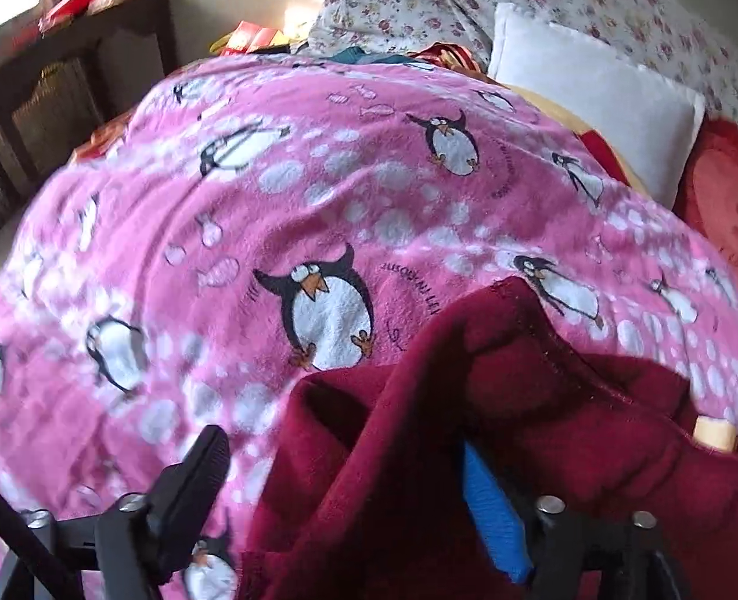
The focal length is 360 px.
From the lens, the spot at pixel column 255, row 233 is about 5.8 inches away.
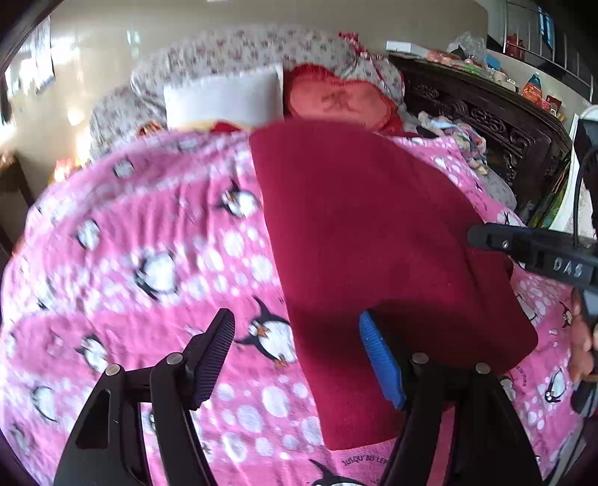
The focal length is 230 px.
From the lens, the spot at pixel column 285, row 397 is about 5.6 inches away.
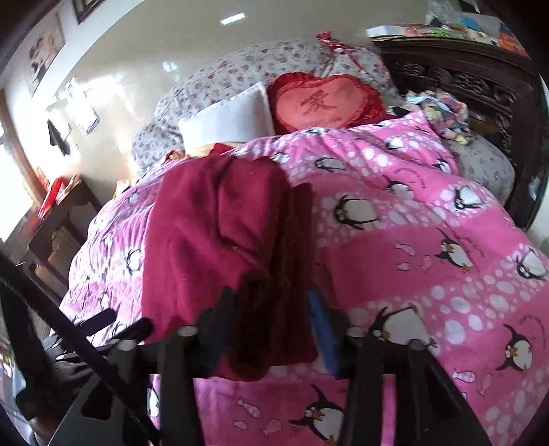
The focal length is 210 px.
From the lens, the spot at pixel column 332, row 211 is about 9.5 inches away.
